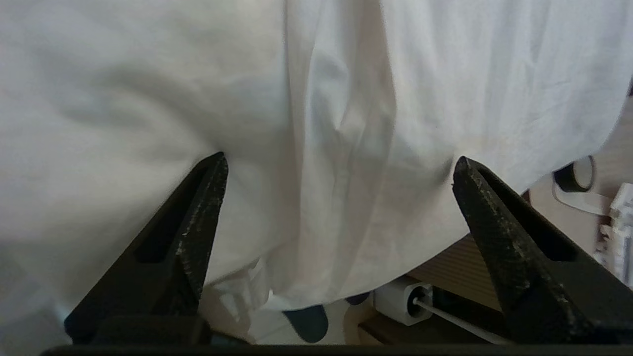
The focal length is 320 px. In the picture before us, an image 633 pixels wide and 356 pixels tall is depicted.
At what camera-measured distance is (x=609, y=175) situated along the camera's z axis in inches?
17.67

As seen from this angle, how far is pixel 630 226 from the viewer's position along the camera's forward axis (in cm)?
44.1

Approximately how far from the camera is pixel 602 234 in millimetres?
468

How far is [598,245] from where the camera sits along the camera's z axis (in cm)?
46.2

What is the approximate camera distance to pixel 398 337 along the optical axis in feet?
2.688

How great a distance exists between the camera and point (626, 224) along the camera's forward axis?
0.443m

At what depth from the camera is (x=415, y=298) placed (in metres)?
0.848

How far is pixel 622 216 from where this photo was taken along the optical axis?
1.442ft
